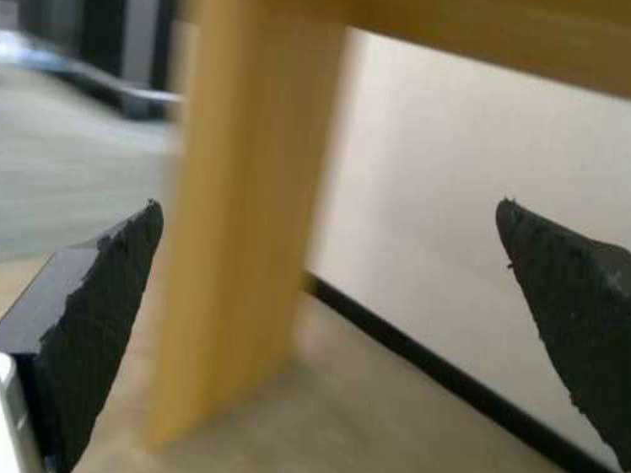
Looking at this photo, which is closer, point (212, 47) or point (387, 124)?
point (212, 47)

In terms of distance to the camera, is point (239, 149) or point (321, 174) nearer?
point (239, 149)

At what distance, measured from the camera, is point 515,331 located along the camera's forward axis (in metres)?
0.954

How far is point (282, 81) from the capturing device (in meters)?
0.602

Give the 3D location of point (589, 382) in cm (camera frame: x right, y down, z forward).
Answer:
(5.9, 2.4, 9.1)

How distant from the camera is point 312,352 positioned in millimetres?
990

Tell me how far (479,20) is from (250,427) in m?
0.656

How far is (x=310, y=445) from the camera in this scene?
754 millimetres

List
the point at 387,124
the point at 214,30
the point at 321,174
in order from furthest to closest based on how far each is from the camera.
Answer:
the point at 387,124
the point at 321,174
the point at 214,30

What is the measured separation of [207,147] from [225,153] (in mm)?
31

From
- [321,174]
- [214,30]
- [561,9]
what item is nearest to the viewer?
[214,30]

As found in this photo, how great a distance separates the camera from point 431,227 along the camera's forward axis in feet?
3.434

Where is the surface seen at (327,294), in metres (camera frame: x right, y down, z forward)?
(0.032, 0.127, 1.213)

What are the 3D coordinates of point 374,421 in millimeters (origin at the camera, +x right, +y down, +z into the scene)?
(120, 285, 859)

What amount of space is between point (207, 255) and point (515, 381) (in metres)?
0.755

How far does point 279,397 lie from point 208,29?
1.825ft

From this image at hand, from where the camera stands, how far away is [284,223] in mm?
728

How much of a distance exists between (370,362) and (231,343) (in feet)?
1.441

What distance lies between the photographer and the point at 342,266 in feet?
3.937

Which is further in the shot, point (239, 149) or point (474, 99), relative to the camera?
point (474, 99)

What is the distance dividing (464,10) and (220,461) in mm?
687

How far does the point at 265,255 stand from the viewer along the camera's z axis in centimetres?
70.8

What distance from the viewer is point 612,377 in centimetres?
8.6
